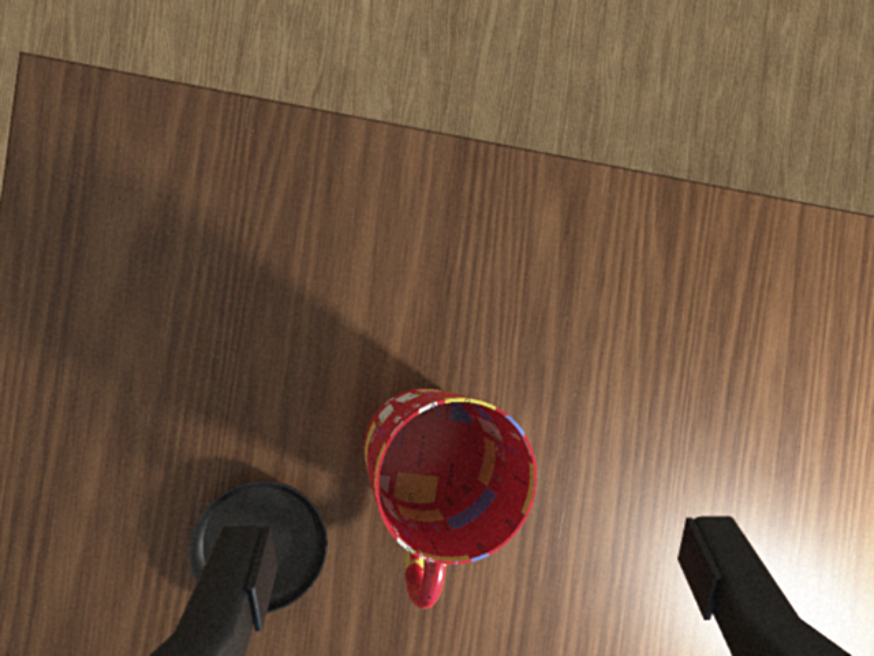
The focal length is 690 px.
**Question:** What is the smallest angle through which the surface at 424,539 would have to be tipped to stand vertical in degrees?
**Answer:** 2

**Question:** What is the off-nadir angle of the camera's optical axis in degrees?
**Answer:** 13

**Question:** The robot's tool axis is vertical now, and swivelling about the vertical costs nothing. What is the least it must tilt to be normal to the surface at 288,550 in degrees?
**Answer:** 0

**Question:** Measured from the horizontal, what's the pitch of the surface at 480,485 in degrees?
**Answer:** 86

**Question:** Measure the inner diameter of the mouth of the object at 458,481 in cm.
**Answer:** 7.3

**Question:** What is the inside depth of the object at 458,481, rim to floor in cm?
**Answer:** 8.0

